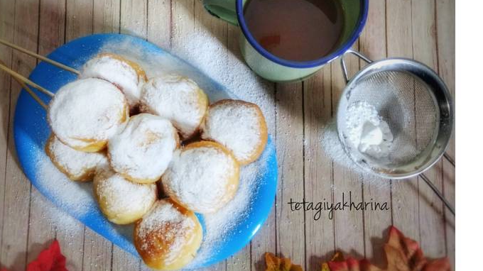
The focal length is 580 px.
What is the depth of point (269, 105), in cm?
45.7
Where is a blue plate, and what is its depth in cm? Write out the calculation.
Location: (82, 194)
Edges: (23, 91), (261, 223)
Apparent size = √((261 - 23)² + (223 - 91)²) = 272 px
Actual size ≈ 20.5 cm
Depth = focal length × actual size / apparent size = 580 × 20.5 / 272 = 43.7 cm
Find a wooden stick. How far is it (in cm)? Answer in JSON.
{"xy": [29, 52], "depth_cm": 43.7}
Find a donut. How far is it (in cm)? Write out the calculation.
Location: (87, 113)
Edges: (51, 126), (125, 100)
Apparent size = √((125 - 51)² + (126 - 100)²) = 78 px
Actual size ≈ 5.3 cm
Depth = focal length × actual size / apparent size = 580 × 5.3 / 78 = 39.4 cm
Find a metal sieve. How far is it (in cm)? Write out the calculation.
Location: (402, 115)
Edges: (355, 51), (453, 213)
Apparent size = √((453 - 355)² + (213 - 51)²) = 189 px
Actual size ≈ 14.4 cm
Depth = focal length × actual size / apparent size = 580 × 14.4 / 189 = 44.2 cm
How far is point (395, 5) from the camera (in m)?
0.475
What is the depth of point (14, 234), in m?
0.452
